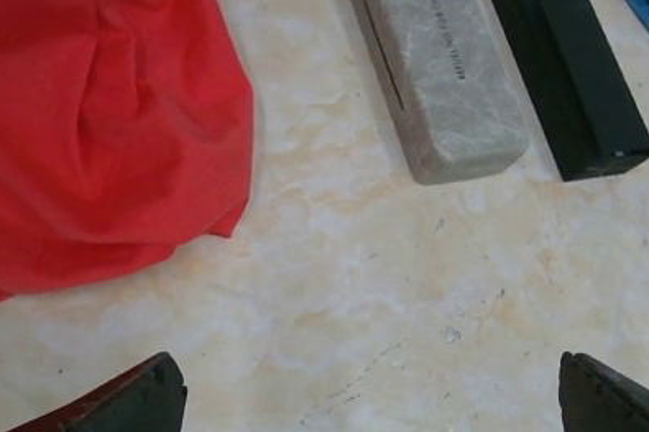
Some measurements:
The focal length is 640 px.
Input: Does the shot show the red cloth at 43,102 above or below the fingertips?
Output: Above
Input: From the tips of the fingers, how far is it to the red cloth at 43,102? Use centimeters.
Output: Around 22.6 centimeters
